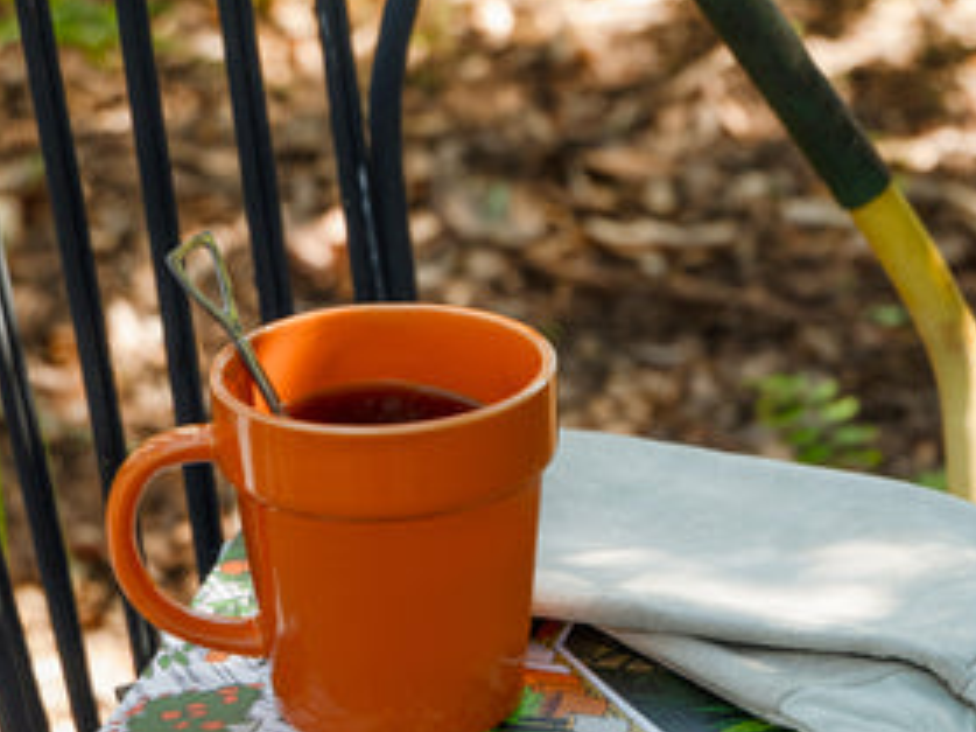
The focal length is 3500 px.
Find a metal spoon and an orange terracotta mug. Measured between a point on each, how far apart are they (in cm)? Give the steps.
Metal spoon: pixel (222, 306), depth ≈ 107.2 cm
Orange terracotta mug: pixel (372, 516), depth ≈ 100.9 cm
Gap across the image ≈ 8.2 cm
Depth gap = 107.2 - 100.9 = 6.3 cm
Total distance = √(gap across the image² + depth gap²) = √(8.2² + 6.3²) = 10.3 cm
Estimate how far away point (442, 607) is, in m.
1.029
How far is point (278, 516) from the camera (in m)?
1.021
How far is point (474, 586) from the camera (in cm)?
103.4
